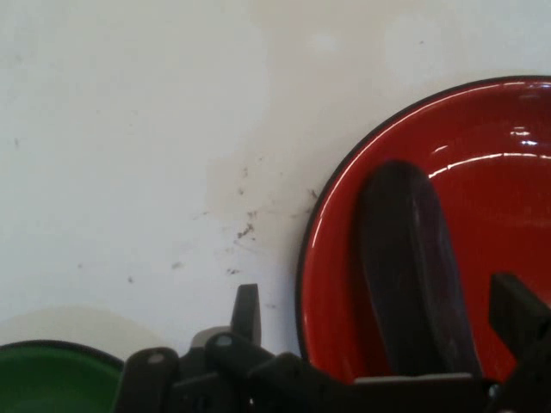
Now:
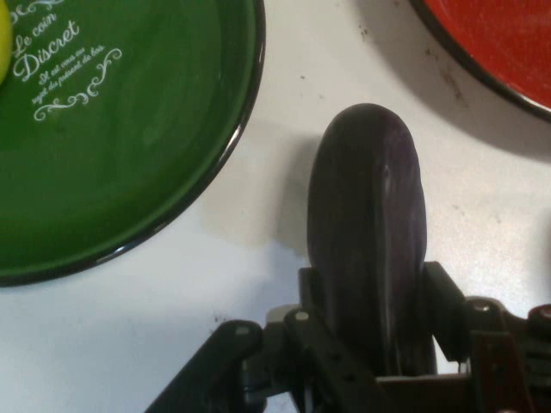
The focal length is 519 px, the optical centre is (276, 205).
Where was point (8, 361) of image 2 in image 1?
out of view
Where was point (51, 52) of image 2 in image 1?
out of view
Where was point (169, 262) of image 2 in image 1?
out of view
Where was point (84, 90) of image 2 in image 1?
out of view
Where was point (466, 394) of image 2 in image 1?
on the gripper
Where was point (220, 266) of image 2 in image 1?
out of view
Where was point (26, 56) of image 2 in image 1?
out of view
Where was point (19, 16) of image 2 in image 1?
out of view
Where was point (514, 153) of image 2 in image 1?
out of view
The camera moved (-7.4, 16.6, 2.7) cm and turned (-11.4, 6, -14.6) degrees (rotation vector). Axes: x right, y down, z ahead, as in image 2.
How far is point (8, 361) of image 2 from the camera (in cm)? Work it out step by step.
In image 1: out of view, so can't triangulate
Estimated depth ~ 23.7 cm
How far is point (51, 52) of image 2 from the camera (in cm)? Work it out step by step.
In image 1: out of view, so can't triangulate
Estimated depth ~ 26.1 cm
